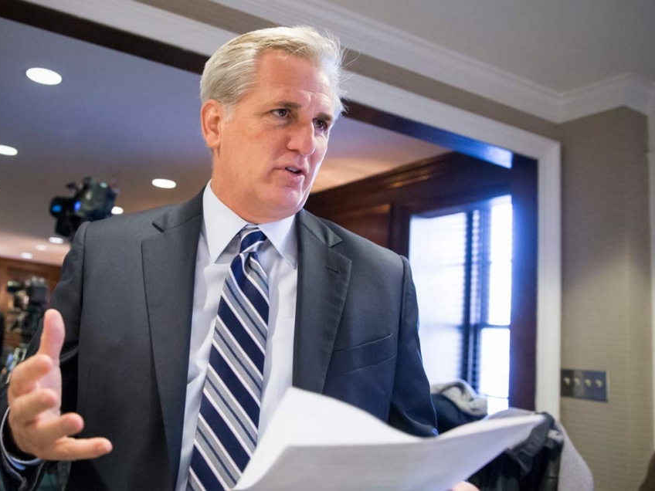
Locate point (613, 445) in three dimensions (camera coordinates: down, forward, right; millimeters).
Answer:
(911, 2923, 1301)

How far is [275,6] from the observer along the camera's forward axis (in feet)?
8.23

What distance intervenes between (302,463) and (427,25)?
251cm

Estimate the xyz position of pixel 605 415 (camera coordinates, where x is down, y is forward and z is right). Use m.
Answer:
(0.79, 2.98, 1.29)

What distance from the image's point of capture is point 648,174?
124 inches

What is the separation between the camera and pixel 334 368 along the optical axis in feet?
3.44

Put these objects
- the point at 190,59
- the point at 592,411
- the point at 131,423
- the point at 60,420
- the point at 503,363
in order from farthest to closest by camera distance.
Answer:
the point at 503,363, the point at 592,411, the point at 190,59, the point at 131,423, the point at 60,420

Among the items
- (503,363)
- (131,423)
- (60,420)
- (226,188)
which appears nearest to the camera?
(60,420)

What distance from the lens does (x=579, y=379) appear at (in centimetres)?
309

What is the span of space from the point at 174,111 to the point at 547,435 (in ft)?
9.56

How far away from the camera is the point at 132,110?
4075 millimetres

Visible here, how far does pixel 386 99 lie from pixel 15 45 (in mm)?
1933

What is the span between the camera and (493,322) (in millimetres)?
4295

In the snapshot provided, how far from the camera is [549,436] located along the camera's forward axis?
88.6 inches

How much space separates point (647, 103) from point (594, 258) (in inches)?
32.9

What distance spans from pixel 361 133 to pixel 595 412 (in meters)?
2.11

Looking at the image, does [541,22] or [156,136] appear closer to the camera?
[541,22]

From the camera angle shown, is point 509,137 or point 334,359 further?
point 509,137

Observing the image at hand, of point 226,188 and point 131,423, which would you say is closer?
point 131,423

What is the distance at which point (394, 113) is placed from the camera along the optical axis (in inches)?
108

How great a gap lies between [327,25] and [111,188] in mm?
3102

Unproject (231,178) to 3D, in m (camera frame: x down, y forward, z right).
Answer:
(-0.12, 1.13, -0.17)

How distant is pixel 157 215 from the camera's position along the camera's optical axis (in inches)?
44.5
